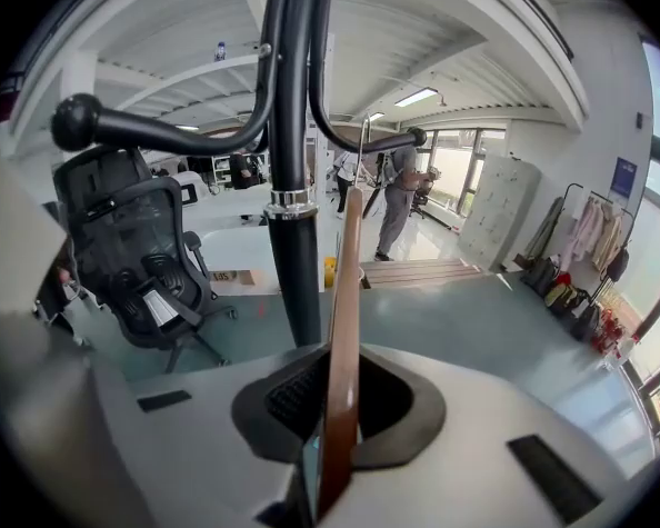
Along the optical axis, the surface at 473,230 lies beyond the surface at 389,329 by 50.9 inches.
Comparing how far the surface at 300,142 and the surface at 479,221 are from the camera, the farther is the surface at 479,221.
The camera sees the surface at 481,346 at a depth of 36.4 inches.
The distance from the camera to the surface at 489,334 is 39.3 inches.
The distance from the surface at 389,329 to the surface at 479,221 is 109.2 inches.
